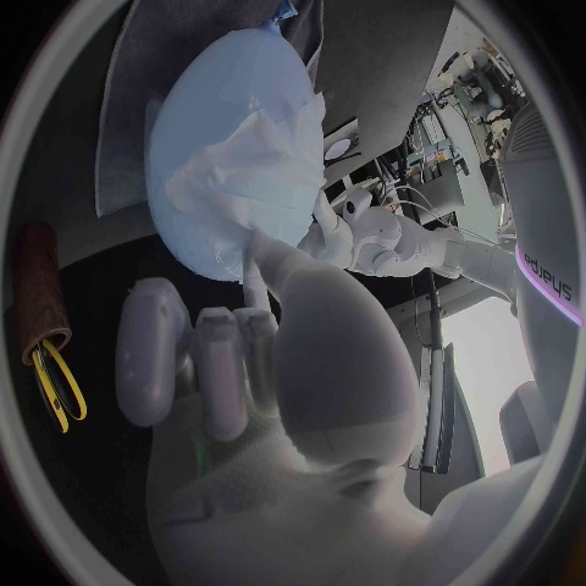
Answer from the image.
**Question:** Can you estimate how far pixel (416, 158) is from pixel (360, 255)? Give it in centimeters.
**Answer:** 129.2

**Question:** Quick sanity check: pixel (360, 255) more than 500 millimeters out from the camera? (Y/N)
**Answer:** N

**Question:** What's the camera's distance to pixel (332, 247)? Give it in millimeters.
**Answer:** 250

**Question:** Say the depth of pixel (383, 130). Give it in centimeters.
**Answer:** 33.2

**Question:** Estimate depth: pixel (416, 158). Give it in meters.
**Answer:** 0.873

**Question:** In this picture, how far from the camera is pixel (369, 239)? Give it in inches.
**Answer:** 9.9

